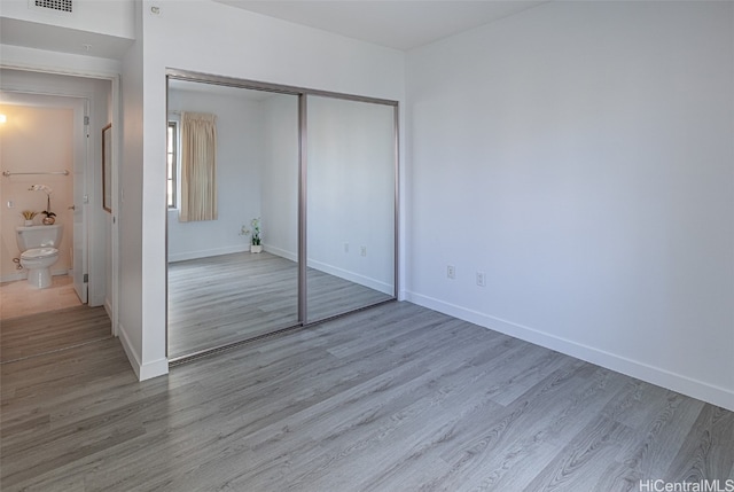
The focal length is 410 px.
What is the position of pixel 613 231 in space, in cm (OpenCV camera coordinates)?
(172, -10, 288)

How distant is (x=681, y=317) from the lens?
103 inches

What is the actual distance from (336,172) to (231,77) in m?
1.32

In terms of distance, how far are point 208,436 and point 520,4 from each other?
3.58 m

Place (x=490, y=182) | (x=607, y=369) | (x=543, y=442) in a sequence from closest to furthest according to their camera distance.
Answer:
(x=543, y=442)
(x=607, y=369)
(x=490, y=182)

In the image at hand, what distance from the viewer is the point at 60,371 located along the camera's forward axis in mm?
2902

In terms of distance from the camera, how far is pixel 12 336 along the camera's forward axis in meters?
3.49

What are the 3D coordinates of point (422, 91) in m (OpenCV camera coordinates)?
(0.56, -1.56, 4.16)

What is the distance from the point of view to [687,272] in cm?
256

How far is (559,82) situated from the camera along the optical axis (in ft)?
10.2

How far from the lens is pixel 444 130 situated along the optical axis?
13.1 feet

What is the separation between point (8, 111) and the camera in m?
5.11

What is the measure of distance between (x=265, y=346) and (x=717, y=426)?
9.71 feet

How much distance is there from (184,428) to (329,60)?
310 cm

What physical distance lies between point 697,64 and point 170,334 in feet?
13.0

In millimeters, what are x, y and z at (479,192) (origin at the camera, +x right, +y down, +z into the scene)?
(1020, -487, 3723)

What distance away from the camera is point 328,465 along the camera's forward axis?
1.96 m

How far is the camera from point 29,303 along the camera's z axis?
4.40m

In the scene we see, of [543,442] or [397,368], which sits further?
[397,368]

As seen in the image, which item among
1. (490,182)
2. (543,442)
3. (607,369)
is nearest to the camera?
(543,442)

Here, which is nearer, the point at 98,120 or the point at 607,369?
the point at 607,369

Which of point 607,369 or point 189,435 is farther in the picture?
point 607,369

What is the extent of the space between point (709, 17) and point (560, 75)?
88cm
